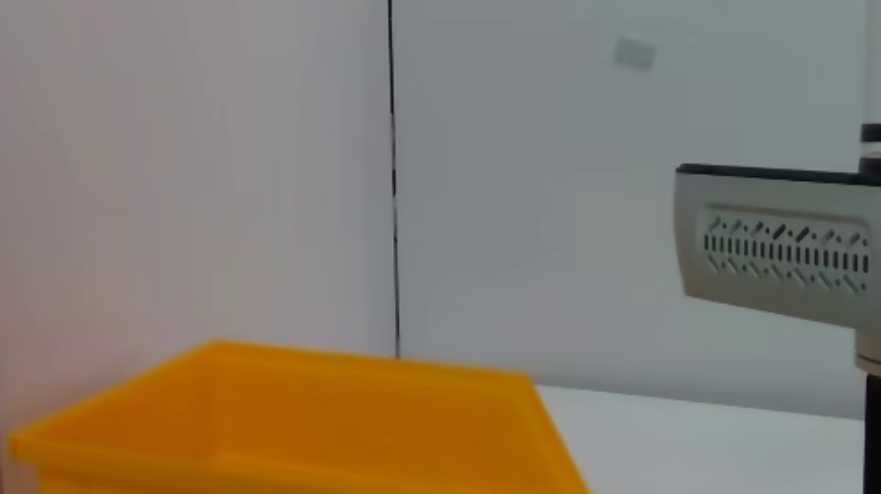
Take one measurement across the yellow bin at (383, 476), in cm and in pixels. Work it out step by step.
Real span ≈ 23.6 cm
Opposite edges: (40, 468), (576, 468)
Span in pixels = 576 - 40 = 536 px
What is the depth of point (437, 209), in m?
0.887
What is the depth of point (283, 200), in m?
0.739
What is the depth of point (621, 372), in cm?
86.3
